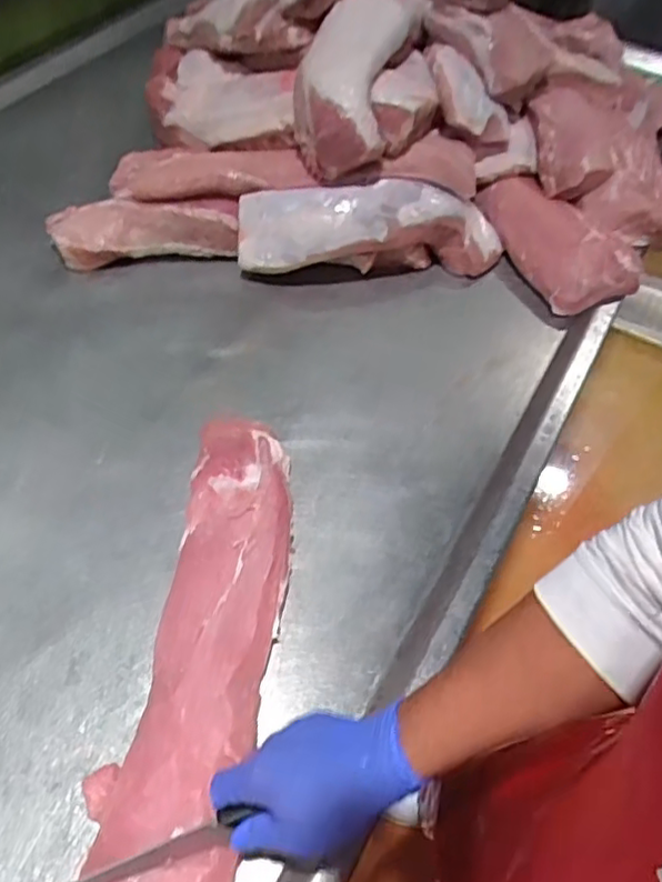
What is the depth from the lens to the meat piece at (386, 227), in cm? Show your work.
Edge pixels: (238, 226), (495, 229)
Physical size parallel to the image plane: about 37.2 cm
Size in pixels = sqrt((495 - 238)^2 + (229 - 226)^2) = 257 px
Focal length: about 680 px
Depth = focal length * physical size / size in pixels = 680 * 37.2 / 257 = 98.4 cm
